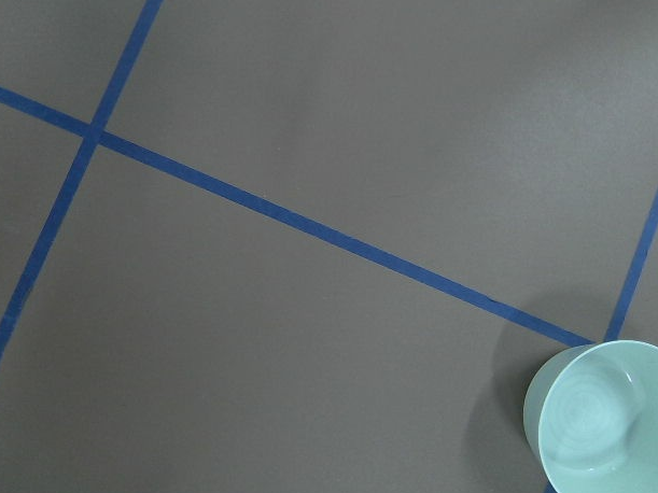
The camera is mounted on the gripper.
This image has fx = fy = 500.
**Question:** From where this photo was taken, how far away is the spot at pixel column 476, row 235? [m] Digits only.
**Answer:** 0.363

**Question:** Distance of the spot at pixel column 72, row 448 from the lens? [m] Digits only.
**Answer:** 0.339

**Question:** How far does the camera sit from the spot at pixel column 490, row 174? [m] Digits only.
**Answer:** 0.365

**Question:** Estimate how far from the lens the spot at pixel column 231, row 59 is. [m] Digits only.
**Answer:** 0.352

**Question:** What's the distance to the spot at pixel column 597, row 115 from the camera position? [m] Digits only.
**Answer:** 0.372

